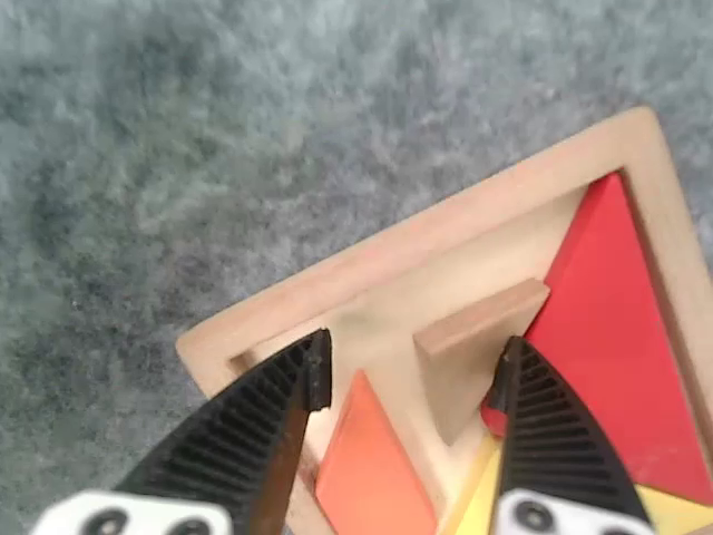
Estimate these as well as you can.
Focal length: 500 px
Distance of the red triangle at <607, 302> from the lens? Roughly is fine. 125 millimetres.
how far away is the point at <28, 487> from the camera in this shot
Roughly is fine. 142 millimetres.
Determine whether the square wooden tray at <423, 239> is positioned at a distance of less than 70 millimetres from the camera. No.
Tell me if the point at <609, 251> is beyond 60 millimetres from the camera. Yes.
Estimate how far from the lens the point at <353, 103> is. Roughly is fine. 118 millimetres.
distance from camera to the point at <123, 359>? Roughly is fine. 132 millimetres.
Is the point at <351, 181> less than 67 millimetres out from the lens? No.
